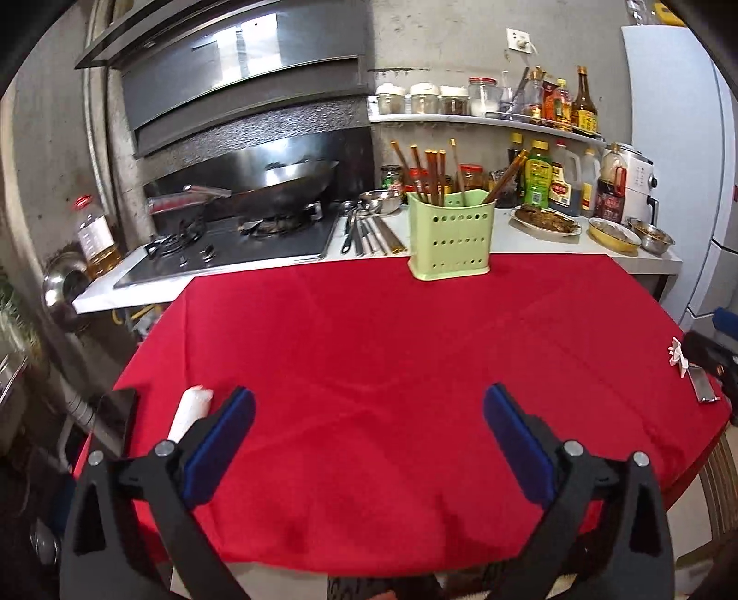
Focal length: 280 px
Query: how far away is the surface at column 411, row 162 from the camera in this shot
Measure in metres. Just the number.
Result: 0.826
Query: Which is at a greater distance from the camera, the green utensil holder at column 451, row 236 or the surface at column 448, row 344?
Result: green utensil holder at column 451, row 236
Query: Farther one, the surface at column 408, row 360 or the surface at column 486, row 291?
Result: surface at column 486, row 291
